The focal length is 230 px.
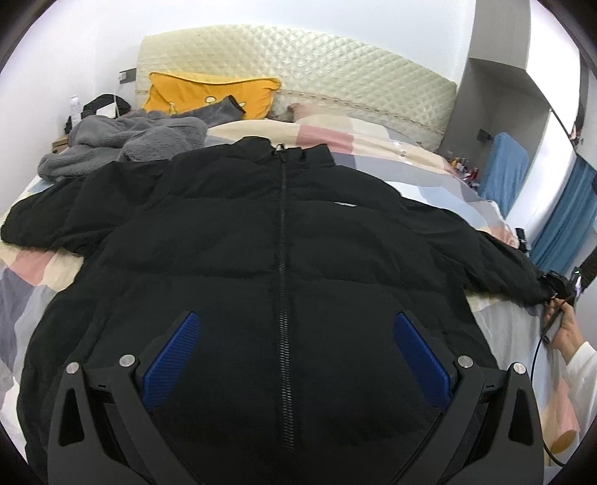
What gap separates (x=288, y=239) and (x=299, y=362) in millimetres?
157

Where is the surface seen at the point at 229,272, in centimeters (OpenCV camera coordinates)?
(-6.8, 2.7, 22.5)

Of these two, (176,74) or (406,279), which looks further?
(176,74)

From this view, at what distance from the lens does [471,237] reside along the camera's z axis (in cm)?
34.2

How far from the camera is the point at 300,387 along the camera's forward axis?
0.135m

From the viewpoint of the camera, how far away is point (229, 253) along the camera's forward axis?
9.70 inches

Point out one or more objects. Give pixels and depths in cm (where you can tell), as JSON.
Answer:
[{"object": "black puffer jacket", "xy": [284, 238], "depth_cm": 27.8}, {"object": "patchwork quilt", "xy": [336, 138], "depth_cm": 68.3}, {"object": "quilted headboard", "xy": [299, 63], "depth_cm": 82.6}, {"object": "grey fleece garment", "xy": [123, 141]}, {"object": "yellow pillow", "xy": [209, 93], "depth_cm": 78.0}]

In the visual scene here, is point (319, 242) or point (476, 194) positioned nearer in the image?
point (319, 242)

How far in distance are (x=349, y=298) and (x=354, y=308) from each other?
0.012 meters

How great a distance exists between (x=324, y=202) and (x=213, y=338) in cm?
25.5

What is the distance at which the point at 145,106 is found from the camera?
745 mm

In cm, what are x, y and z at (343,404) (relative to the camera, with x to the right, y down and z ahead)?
(3.2, 10.7, 12.6)

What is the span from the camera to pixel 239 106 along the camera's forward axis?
2.415 ft

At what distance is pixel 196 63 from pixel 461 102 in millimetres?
1453

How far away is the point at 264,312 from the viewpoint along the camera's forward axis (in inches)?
7.51

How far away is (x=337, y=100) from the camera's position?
0.938 m

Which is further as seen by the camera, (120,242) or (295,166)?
(295,166)

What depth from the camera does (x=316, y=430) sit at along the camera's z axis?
4.29 inches
